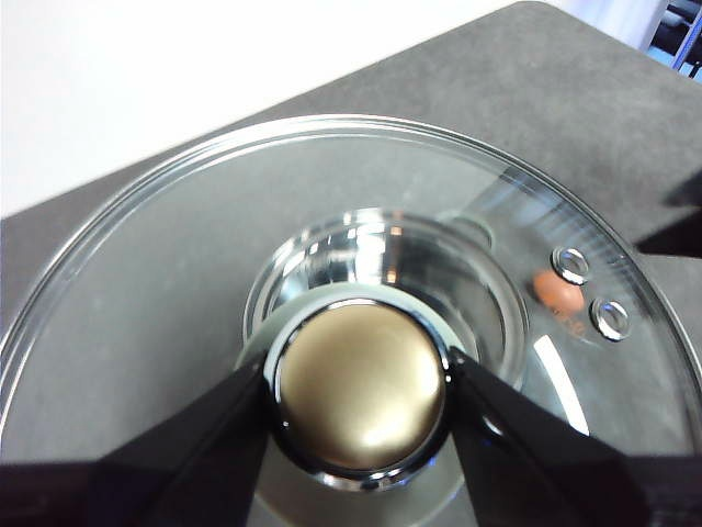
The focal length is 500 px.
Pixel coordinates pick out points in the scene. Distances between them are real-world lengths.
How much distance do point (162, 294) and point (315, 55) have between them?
0.448 metres

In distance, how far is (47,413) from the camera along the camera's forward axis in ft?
1.677

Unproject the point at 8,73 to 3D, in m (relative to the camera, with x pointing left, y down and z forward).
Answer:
(0.389, -0.212, 0.550)

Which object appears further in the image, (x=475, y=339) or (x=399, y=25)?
(x=399, y=25)

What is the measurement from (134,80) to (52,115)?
107 mm

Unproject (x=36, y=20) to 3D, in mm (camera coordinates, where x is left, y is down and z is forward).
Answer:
(346, -262, 533)

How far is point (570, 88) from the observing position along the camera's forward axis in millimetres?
829

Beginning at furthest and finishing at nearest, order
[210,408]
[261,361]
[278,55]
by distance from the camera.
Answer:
[278,55], [261,361], [210,408]

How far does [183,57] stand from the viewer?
26.16 inches

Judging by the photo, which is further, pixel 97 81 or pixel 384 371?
pixel 97 81

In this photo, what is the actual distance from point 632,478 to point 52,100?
0.711 meters

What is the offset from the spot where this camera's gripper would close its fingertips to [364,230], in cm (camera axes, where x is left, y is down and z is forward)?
(-0.5, -6.0, 35.4)

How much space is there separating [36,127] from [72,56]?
102mm

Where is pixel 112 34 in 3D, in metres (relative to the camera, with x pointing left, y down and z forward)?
(0.291, -0.271, 0.590)

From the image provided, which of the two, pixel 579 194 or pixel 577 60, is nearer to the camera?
pixel 579 194

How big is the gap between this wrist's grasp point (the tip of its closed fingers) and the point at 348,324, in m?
0.026

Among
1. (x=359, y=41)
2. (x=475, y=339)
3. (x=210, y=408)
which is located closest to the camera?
(x=210, y=408)

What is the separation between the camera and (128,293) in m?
0.598

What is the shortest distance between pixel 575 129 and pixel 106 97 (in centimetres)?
66.5

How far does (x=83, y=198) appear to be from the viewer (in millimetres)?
693

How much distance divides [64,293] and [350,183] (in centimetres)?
53.1

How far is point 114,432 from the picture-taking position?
49.9 centimetres

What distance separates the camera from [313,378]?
0.343 feet

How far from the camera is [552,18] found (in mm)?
961

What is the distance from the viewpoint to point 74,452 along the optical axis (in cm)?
48.7

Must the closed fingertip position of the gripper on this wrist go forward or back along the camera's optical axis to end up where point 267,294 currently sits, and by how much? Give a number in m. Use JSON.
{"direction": "forward", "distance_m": 0.305}

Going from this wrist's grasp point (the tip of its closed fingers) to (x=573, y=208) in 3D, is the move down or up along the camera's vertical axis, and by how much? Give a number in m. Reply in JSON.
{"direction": "up", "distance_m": 0.058}
